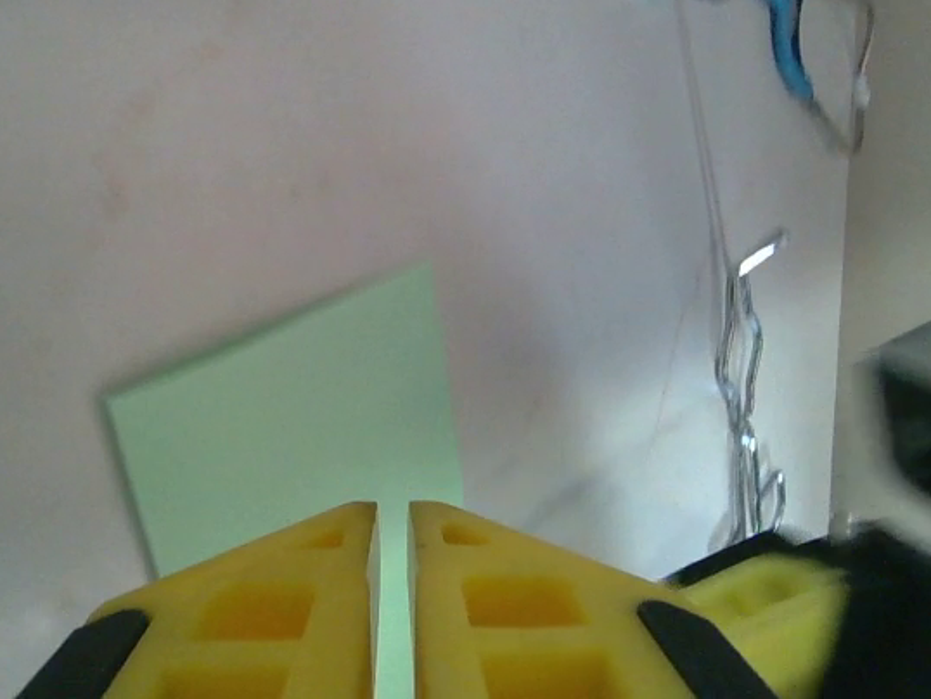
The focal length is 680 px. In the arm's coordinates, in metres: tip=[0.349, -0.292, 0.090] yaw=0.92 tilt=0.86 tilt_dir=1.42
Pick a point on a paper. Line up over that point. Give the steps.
Paper: at (321, 412)
Going straight down, the gripper lands at: (156, 432)
Offset right in the picture ≈ 0.044 m
Offset up in the picture ≈ -0.004 m
Picture right, in the arm's axes = (cos(yaw), sin(yaw)) = (cos(0.92), sin(0.92)) = (0.606, 0.796)
Picture up, in the arm's axes = (-sin(yaw), cos(yaw)) = (-0.796, 0.606)
Move = offset right × picture right + offset up × picture up = 0.044 × (0.606, 0.796) + (-0.004) × (-0.796, 0.606) = (0.030, 0.033) m
New position = tip + move = (0.349, -0.292) + (0.030, 0.033) = (0.379, -0.259) m
Distance to move = √(0.030² + 0.033²) = 0.045 m
Lined up before the move (within 0.02 m)? 0.045 ≥ 0.02, so no
